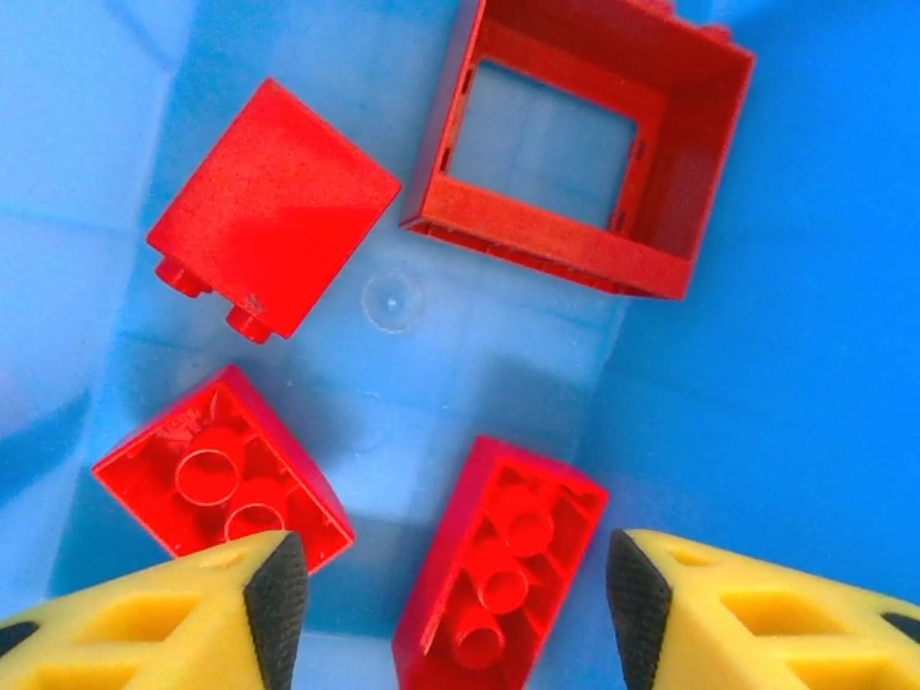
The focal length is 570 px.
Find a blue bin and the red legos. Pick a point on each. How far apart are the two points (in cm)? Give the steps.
Blue bin: at (805, 361), depth ~ 10.0 cm
Red legos: at (273, 209), depth ~ 10.5 cm
Difference across the image ~ 10.1 cm
Depth difference = 10.5 - 10.0 = 0.5 cm
Straight-line distance = sqrt(difference across the image**2 + depth difference**2) = sqrt(10.1**2 + 0.5**2) = 10.1 cm
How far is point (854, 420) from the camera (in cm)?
8.9
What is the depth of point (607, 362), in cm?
15.8
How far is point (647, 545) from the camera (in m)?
0.08
